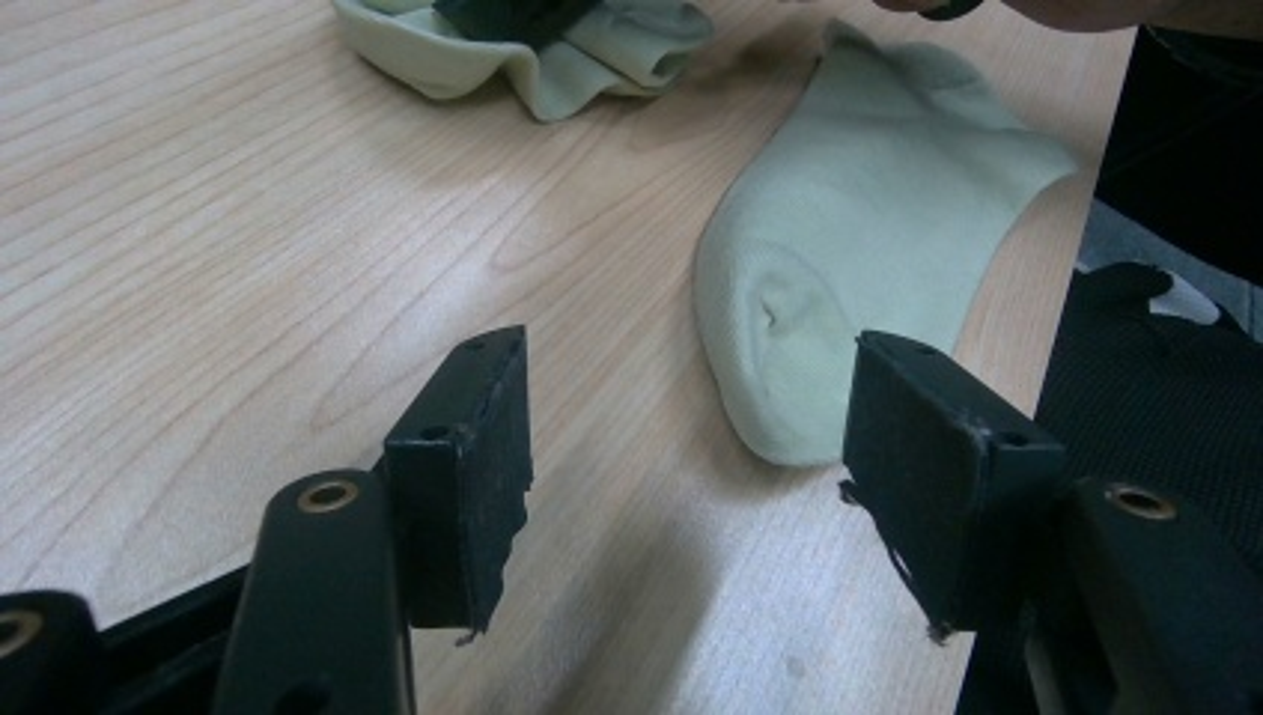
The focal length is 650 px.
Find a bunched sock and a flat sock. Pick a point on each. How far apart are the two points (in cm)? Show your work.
Bunched sock: pixel (597, 58), depth ≈ 17.7 cm
Flat sock: pixel (871, 236), depth ≈ 17.8 cm
Gap across the image ≈ 9.0 cm
Depth gap = 17.8 − 17.7 = 0.1 cm
Total distance = √(gap across the image² + depth gap²) = √(9.0² + 0.1²) = 9.0 cm
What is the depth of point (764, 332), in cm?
14.4
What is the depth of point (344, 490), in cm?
6.8
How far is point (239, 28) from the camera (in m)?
0.163
